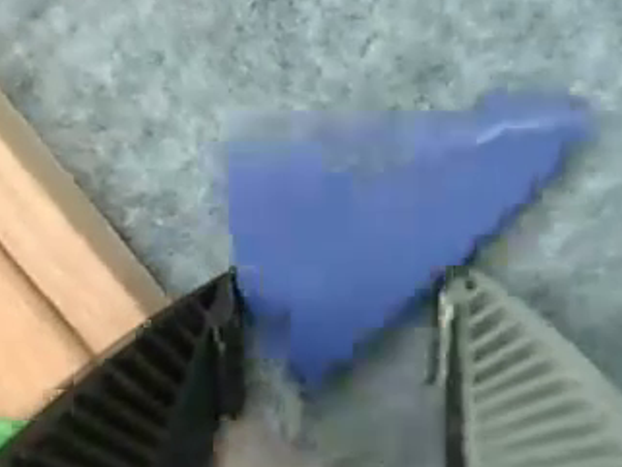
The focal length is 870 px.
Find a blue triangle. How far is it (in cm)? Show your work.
Pixel: (353, 212)
Edge pixels: (327, 118), (453, 264)
Size in pixels = √((453 − 327)² + (264 − 118)²) = 193 px
Actual size ≈ 2.5 cm
Depth = focal length × actual size ÷ size in pixels = 870 × 2.5 ÷ 193 = 11.3 cm
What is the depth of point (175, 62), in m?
0.111
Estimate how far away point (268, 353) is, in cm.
12.3
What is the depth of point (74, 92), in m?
0.113
